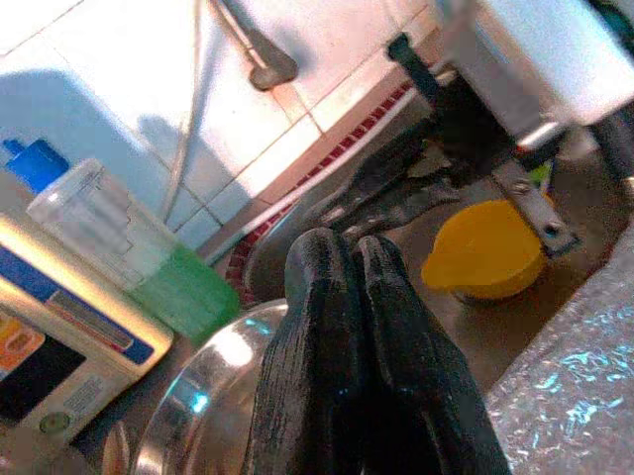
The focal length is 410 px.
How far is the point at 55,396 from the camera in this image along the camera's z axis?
0.304 metres

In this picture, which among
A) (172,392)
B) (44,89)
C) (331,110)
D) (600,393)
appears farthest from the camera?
(331,110)

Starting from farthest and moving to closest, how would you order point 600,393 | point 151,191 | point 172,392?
point 151,191 → point 172,392 → point 600,393

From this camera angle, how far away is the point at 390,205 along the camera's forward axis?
0.594 feet

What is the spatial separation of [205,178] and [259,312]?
0.272 metres

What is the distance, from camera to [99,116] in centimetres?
43.2

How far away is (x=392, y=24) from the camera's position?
58.7 cm

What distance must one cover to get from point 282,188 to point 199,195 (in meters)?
0.105

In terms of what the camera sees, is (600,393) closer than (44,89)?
Yes

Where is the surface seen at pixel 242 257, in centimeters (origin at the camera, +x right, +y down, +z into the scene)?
(-8.8, 2.3, 44.7)

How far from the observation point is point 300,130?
0.554m

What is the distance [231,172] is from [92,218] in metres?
0.251

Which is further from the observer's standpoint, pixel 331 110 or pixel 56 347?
pixel 331 110

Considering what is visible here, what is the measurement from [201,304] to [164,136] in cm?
23.0

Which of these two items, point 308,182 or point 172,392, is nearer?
point 172,392

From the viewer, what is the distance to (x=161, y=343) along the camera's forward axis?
33.8 cm

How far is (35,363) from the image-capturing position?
0.292 meters

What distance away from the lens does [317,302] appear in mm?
69

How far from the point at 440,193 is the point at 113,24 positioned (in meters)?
0.418

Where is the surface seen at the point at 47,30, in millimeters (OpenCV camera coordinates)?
(-271, -206, 394)

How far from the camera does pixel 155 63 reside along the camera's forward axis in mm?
445

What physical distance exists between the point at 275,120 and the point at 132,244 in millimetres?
294

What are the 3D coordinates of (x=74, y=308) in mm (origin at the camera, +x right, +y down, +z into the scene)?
(-183, 53, 296)
